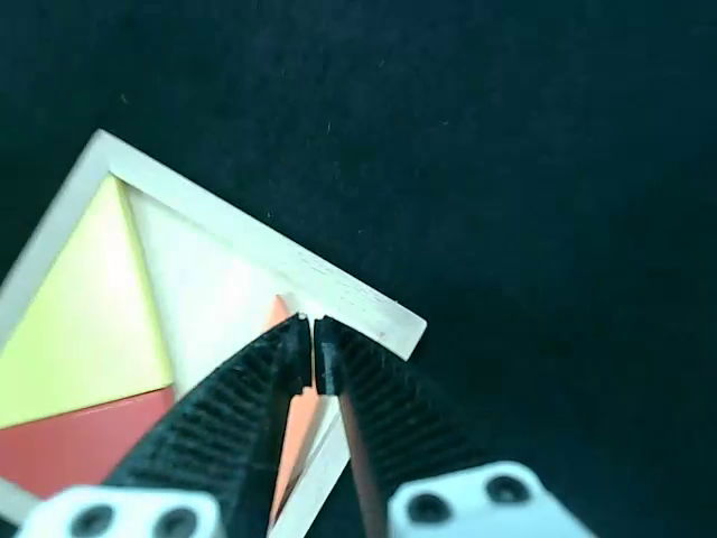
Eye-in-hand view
**Question:** Straight-line distance, the tray floor at pixel (212, 296) to point (611, 520) (cm)? Round it.
**Answer:** 16

**Question:** Along the viewing direction, how far away is the yellow triangle at pixel (77, 325) (cm)? Round it.
**Answer:** 16

**Question:** Camera-to-tray floor at pixel (212, 296) range (cm)? Round it.
**Answer:** 17

